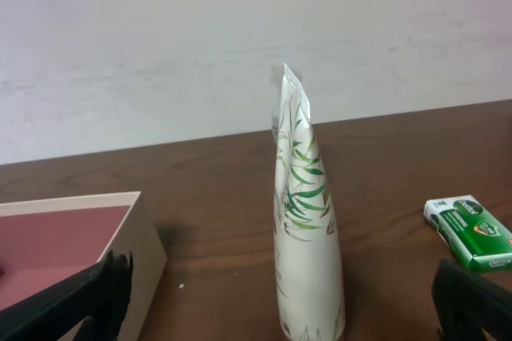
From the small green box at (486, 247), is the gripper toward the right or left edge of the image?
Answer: left
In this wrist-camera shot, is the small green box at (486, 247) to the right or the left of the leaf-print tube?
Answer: right
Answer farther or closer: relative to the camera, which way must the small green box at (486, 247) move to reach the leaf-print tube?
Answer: closer
